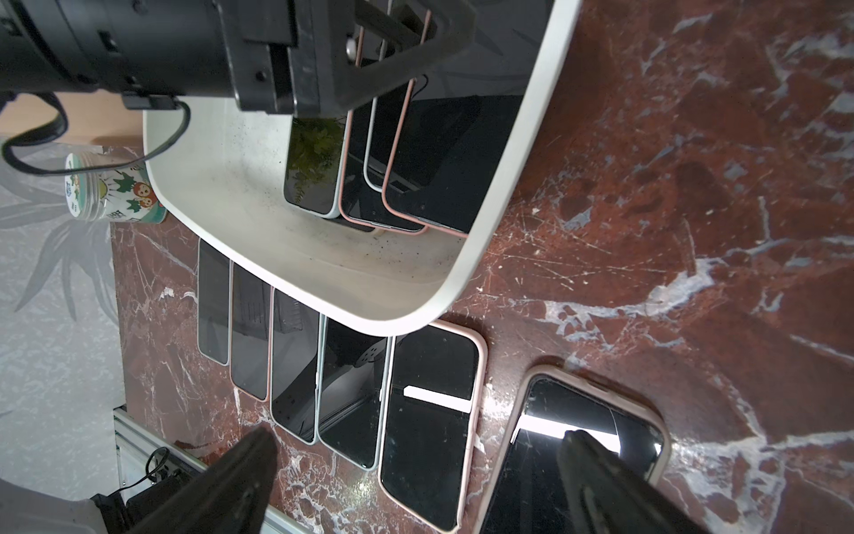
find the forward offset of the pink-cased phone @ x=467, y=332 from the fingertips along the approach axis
10.9 centimeters
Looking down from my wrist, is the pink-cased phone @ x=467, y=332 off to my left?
no
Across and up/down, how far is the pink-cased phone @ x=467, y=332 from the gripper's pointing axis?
3.4 centimeters to the right and 4.5 centimeters down
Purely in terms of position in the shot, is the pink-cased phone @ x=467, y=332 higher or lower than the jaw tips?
higher
